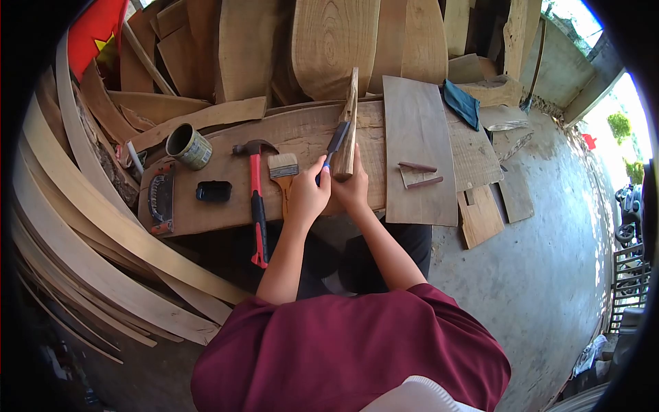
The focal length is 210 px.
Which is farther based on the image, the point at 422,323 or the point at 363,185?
the point at 363,185

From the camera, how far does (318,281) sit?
64.3 centimetres

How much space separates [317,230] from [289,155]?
32.6cm

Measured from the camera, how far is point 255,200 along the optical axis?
0.491 metres

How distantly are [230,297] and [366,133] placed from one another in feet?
2.243

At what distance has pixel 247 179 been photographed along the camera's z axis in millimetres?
514

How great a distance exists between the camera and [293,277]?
385 millimetres

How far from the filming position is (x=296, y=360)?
183mm

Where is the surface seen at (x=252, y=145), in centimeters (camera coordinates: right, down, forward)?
(-21.7, -17.9, 51.5)

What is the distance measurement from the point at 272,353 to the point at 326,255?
50.8 centimetres

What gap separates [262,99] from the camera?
55.8 centimetres

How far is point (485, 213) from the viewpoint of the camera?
0.793 m

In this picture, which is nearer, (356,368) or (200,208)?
(356,368)

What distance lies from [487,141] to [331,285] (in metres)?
0.719

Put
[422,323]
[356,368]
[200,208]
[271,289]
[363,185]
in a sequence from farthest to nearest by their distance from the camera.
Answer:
1. [200,208]
2. [363,185]
3. [271,289]
4. [422,323]
5. [356,368]

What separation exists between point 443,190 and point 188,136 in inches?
26.66

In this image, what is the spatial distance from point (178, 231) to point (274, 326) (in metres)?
0.462

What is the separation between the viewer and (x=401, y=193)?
499 mm

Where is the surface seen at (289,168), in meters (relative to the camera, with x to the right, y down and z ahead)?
(-0.112, -0.111, 0.517)

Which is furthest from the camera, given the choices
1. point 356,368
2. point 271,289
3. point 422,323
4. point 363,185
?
point 363,185

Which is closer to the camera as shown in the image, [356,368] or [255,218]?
[356,368]

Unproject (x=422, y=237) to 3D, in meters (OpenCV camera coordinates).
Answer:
(0.254, 0.072, 0.564)

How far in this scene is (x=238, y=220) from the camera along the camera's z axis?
499 mm
